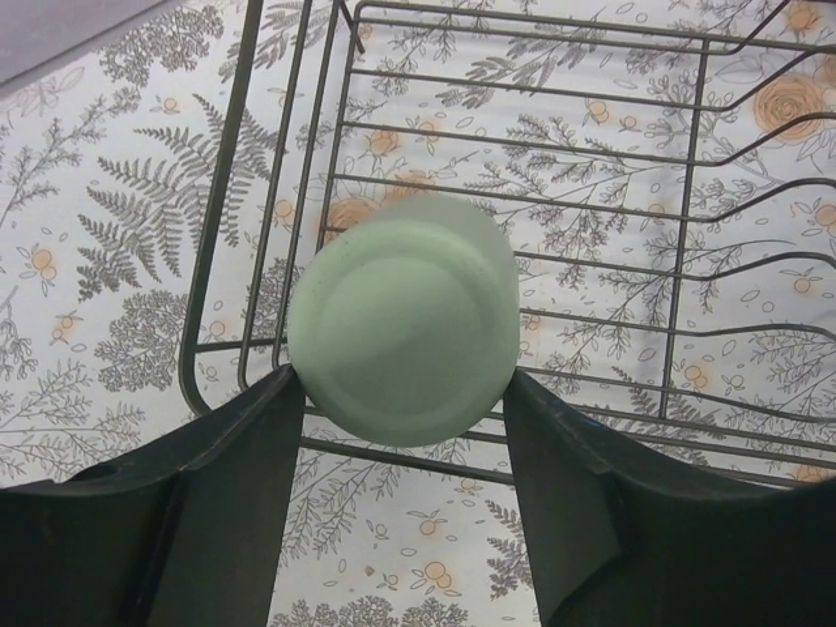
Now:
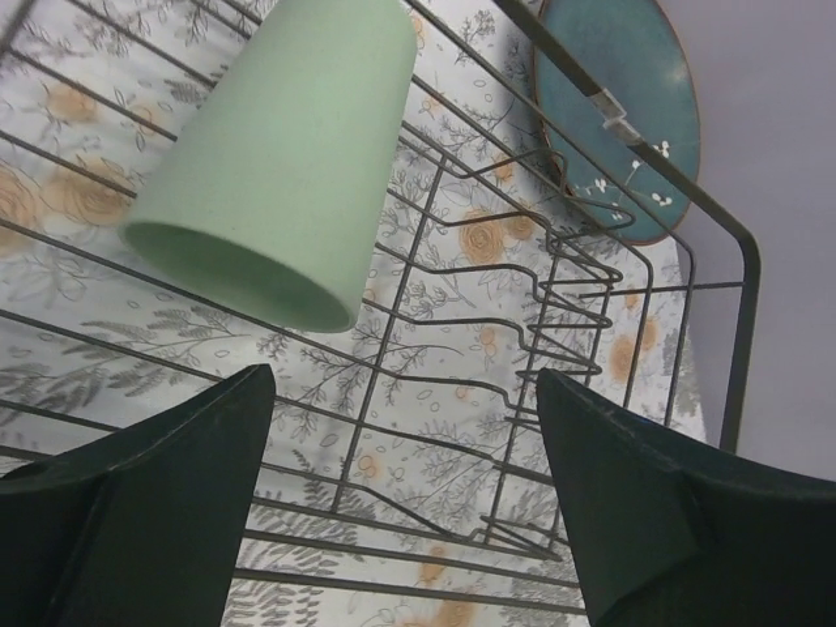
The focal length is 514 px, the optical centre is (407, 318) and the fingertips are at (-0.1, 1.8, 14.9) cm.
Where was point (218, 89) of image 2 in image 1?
[474, 83]
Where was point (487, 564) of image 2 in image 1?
out of view
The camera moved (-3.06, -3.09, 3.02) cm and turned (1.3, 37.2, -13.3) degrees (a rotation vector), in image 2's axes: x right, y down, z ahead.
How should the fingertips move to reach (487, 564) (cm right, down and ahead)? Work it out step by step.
Match in image 1: out of view, so can't triangulate
Depth by eye: about 33.8 cm
Right of the camera: about 5.3 cm
Down from the camera: about 16.4 cm
From the fingertips = (right, down, depth) - fingertips = (5.3, 16.4, 33.8) - (-0.1, 1.8, 14.9) = (5.4, 14.6, 18.9) cm
Between the fingers? no
